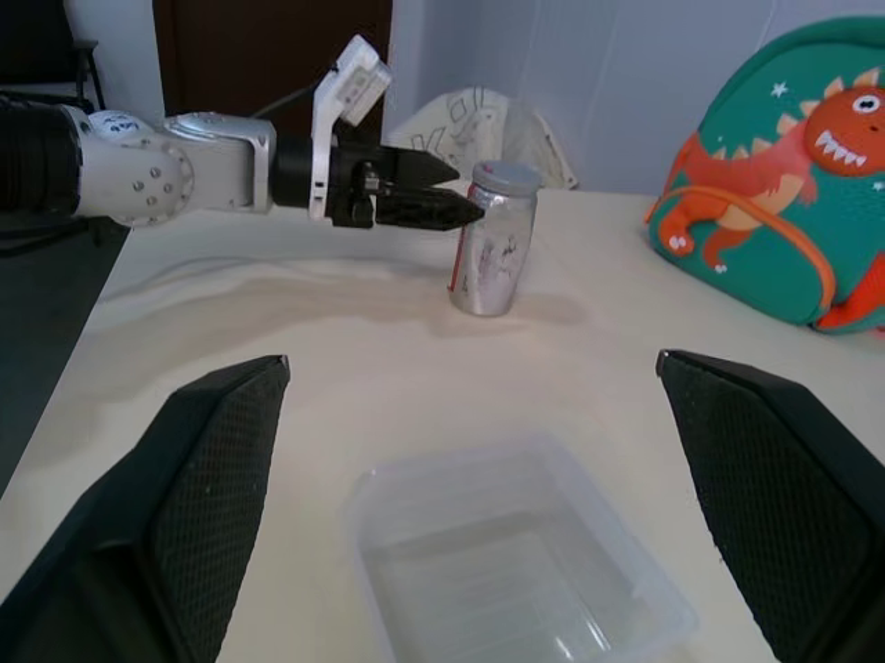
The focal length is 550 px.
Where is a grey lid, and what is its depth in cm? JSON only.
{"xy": [502, 178], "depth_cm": 37.2}
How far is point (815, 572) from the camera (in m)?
0.063
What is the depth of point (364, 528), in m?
0.244
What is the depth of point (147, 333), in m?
0.338
